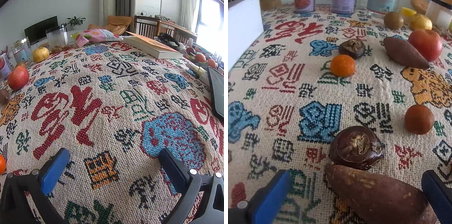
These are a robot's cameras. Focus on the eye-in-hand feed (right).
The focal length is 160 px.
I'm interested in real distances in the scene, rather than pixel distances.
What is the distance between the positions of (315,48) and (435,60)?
229 mm

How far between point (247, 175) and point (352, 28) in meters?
0.33

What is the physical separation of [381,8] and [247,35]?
0.34 m

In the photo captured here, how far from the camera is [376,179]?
9.3cm

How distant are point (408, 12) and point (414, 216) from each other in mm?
479

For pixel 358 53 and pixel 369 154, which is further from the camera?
pixel 358 53

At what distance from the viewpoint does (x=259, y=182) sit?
11.6 cm

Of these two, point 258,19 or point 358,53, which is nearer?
point 358,53

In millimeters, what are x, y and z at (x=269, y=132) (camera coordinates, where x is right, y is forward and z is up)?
(-72, 148, -19)

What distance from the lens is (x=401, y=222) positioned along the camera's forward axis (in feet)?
0.25

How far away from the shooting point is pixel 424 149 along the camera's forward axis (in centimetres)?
14.1

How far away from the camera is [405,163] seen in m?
0.13

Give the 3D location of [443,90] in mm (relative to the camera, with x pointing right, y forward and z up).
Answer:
(155, 199, 36)

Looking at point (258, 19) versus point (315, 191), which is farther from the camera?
point (258, 19)

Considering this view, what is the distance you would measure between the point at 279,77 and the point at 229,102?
77 millimetres

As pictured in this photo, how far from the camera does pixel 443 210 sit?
6.1 centimetres

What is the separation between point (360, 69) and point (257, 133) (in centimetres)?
15.6

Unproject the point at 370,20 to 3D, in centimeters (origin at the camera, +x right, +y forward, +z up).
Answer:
(7.3, 36.5, 24.7)

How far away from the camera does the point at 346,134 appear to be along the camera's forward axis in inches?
4.91

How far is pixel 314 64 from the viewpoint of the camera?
0.721 ft

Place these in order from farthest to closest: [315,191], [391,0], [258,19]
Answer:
[391,0], [258,19], [315,191]

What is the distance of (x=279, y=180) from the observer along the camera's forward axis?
91 mm

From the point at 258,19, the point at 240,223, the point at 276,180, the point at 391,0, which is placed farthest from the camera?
the point at 391,0
